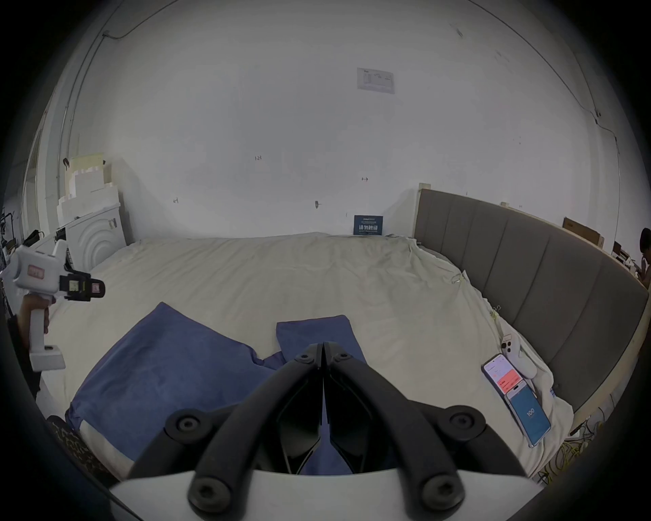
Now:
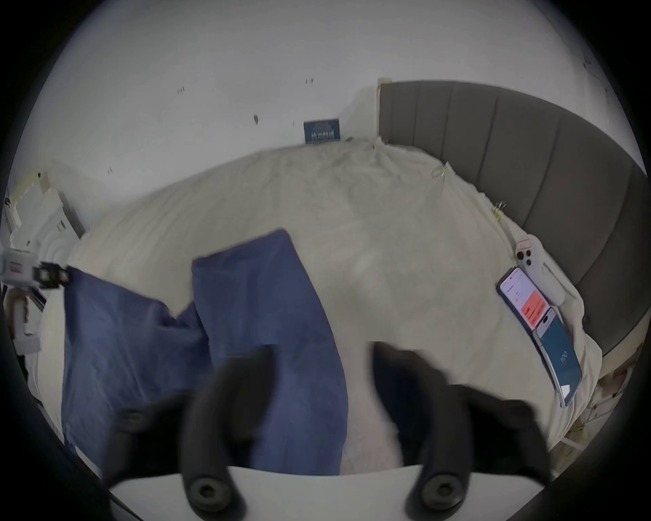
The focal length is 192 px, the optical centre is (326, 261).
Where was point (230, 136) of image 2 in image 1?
[292, 213]
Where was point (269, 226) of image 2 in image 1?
[334, 310]
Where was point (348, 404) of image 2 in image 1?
hidden
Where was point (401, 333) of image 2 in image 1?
[414, 390]
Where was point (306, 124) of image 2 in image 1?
[356, 217]
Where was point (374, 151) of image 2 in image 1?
[410, 254]
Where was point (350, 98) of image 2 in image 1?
[394, 198]
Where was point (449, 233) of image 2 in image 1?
[455, 330]
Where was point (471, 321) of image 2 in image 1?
[459, 387]
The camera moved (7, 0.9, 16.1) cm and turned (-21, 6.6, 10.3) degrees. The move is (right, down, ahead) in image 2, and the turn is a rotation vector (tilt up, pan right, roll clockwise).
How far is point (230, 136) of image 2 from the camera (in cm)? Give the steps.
In image 1: (292, 213)
Lens distortion: too large to triangulate
Estimated depth ≈ 73.4 cm
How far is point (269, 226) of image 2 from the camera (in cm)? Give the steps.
In image 1: (334, 310)
Lens distortion: small
Without the rotation = (334, 310) rotated by (21, -6.6, -10.3) degrees = (314, 239)
Shift in x = 314 − 269 = 45 px
Pixels from centre = 314 − 326 = -12 px
Depth = (focal length × move right − pixels from centre × move ahead) ÷ shift = (192 × 7 − (-12) × 16.1) ÷ 45 = (1344 − (-193.2)) ÷ 45 = 1537.2 ÷ 45 = 34.2 cm
